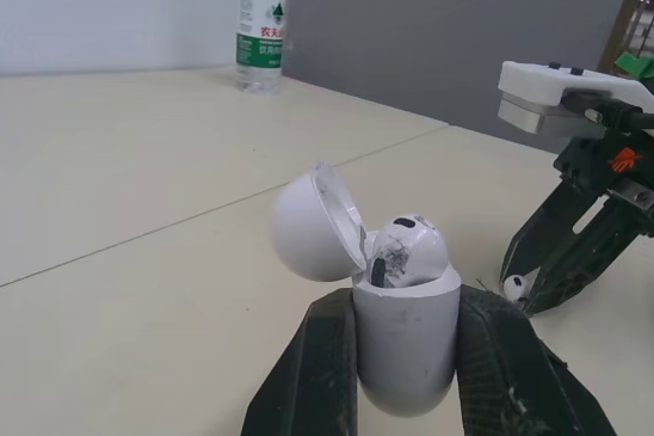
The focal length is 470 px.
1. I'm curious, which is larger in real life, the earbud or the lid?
lid
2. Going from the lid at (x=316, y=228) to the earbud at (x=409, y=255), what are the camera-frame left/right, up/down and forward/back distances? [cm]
1.6 to the right; 0.4 down; 0.1 back
